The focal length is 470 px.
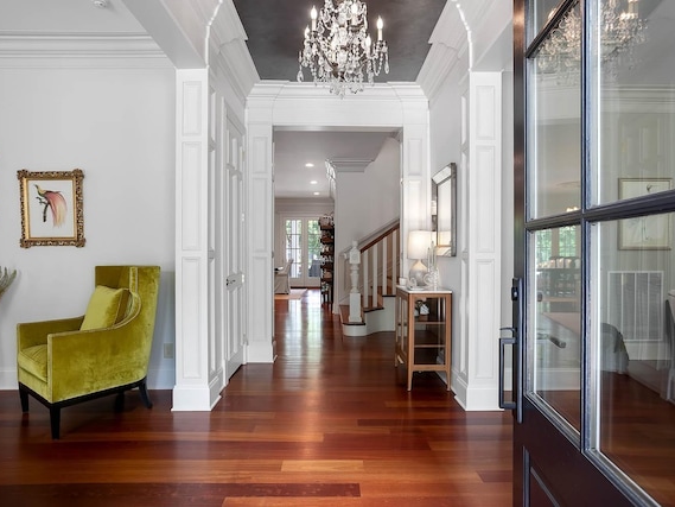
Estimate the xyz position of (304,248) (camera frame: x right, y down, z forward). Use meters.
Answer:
(-1.03, -0.15, 14.64)

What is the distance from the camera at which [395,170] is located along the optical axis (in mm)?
8377

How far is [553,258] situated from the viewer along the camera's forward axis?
3.59 ft

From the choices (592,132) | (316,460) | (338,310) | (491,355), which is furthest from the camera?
(338,310)

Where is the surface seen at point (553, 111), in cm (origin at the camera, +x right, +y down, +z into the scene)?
(51, -34, 111)

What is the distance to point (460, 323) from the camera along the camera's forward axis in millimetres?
3569

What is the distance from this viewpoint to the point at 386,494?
2.19 meters

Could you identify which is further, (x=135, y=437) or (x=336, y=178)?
(x=336, y=178)

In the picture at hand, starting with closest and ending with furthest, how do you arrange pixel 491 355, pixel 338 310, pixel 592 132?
pixel 592 132
pixel 491 355
pixel 338 310

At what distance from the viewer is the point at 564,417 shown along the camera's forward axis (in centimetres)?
102

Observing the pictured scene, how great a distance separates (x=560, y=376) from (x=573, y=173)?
462 millimetres

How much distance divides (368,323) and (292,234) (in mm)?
8419

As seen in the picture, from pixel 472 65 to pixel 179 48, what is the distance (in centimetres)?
197

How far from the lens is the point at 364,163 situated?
27.9 ft

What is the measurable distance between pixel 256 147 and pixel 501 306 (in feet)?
9.32

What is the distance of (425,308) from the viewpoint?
4.38 m

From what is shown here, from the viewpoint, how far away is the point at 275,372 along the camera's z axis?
4.40 metres

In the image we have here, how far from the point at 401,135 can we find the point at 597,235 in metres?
4.24

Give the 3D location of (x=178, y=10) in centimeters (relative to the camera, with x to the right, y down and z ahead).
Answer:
(-93, -142, 276)

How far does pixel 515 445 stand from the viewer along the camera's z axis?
4.22ft

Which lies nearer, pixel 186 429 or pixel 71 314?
pixel 186 429

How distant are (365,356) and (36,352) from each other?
9.93 feet
